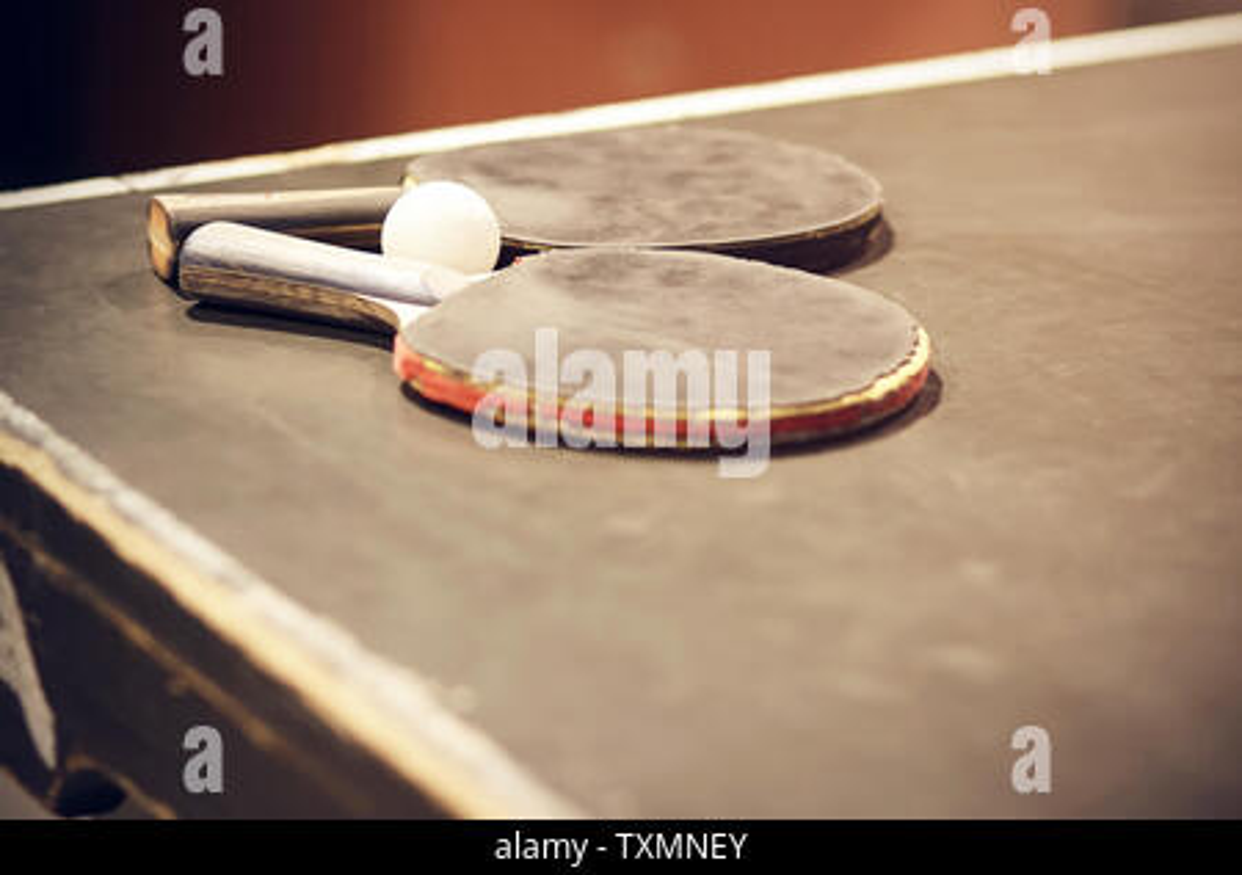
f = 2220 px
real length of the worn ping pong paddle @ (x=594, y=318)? Best guess, 0.242 m.
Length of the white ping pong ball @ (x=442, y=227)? It comes to about 0.041 m.
